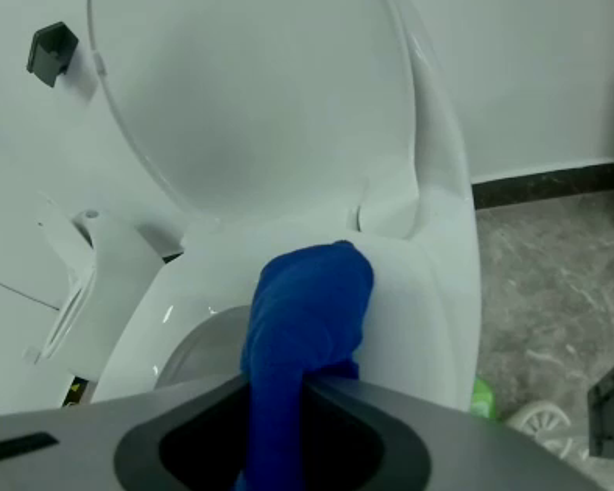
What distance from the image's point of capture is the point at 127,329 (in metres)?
0.238

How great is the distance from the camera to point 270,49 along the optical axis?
16.0 centimetres

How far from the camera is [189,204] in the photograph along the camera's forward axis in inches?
12.48

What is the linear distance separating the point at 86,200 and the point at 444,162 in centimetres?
154.6

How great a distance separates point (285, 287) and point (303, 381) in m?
0.042

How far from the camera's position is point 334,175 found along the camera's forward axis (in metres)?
0.217

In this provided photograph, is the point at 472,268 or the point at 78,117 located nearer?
the point at 472,268

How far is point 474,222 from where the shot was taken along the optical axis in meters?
0.174

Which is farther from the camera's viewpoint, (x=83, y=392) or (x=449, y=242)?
(x=83, y=392)

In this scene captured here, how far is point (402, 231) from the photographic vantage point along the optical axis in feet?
0.548

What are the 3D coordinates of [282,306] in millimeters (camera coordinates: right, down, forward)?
(-10, 27, 99)

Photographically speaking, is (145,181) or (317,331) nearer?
(317,331)

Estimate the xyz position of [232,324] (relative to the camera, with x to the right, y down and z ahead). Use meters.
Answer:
(-0.077, 0.085, 0.232)

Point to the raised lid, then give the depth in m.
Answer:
(239, 61), 0.173 m

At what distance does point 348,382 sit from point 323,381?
0.034 ft

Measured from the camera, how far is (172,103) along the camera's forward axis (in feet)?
0.715

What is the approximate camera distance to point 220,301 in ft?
0.782

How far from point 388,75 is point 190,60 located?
185 millimetres
